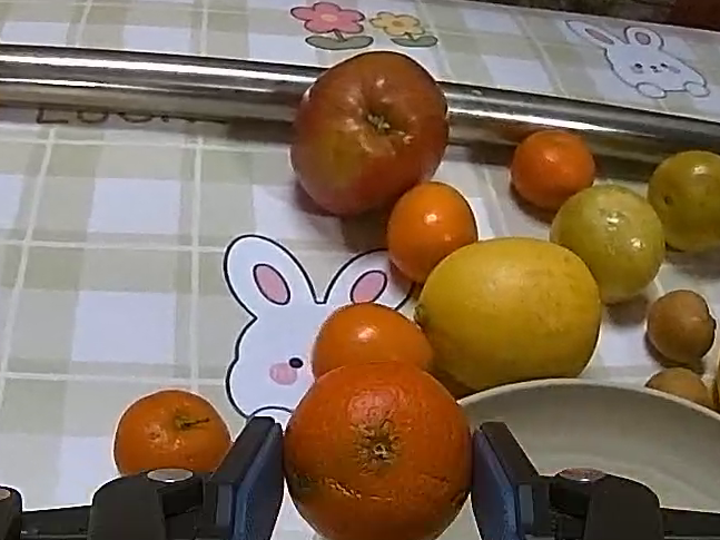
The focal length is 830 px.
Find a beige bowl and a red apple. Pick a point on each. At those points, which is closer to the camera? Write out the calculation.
Beige bowl: pixel (622, 433), depth: about 26.9 cm
Red apple: pixel (368, 130), depth: about 30.5 cm
Compare the depths: 26.9 < 30.5
Answer: beige bowl
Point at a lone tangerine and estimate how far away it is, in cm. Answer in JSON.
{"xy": [171, 433], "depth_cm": 22.4}
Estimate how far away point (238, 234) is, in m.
0.323
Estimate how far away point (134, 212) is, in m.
0.321
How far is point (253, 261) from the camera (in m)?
0.315
